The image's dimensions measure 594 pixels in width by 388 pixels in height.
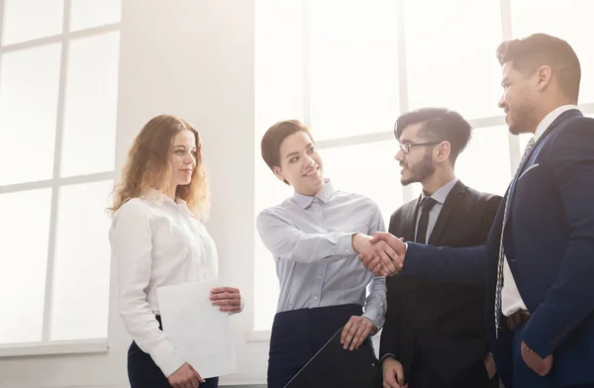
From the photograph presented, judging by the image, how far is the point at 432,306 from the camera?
6.70 feet

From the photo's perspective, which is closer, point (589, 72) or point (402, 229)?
point (402, 229)

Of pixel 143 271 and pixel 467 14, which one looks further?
pixel 467 14

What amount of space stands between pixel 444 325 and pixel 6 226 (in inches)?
108

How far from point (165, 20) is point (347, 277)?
1.78 m

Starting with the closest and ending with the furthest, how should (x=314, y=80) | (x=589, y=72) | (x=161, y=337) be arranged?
(x=161, y=337) → (x=589, y=72) → (x=314, y=80)

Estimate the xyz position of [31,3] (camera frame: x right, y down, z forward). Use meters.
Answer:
(-1.56, -1.12, 4.05)

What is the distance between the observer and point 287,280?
235 centimetres

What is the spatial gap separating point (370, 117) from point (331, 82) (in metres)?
0.26

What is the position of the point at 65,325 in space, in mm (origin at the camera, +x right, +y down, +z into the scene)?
(-1195, 678, 3566)

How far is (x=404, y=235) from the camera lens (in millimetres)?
2250

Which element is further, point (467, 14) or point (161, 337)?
point (467, 14)

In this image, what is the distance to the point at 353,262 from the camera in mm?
2326

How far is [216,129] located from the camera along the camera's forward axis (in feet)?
10.4

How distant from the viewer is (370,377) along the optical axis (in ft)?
6.82

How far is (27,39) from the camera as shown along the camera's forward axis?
3990 mm

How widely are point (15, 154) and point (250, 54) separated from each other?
1.62 metres

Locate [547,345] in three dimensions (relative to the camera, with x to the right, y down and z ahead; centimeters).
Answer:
(53, 32, 146)

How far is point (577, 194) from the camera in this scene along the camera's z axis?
1.49m

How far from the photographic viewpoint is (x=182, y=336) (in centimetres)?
211

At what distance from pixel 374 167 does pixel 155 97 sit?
1.11 meters

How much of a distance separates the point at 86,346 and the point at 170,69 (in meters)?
1.36

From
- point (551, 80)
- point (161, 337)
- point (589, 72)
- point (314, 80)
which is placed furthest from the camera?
point (314, 80)
